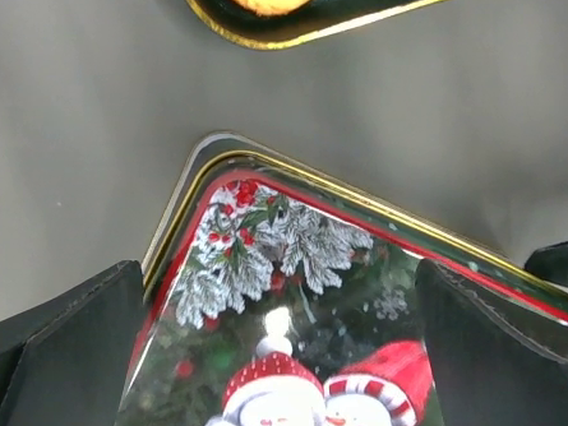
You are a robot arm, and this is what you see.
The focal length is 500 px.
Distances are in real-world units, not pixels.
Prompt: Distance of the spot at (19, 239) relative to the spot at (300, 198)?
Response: roughly 12.0 centimeters

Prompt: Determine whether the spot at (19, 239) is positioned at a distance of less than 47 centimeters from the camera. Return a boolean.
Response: true

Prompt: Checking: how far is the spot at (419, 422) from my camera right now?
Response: roughly 17.7 centimeters

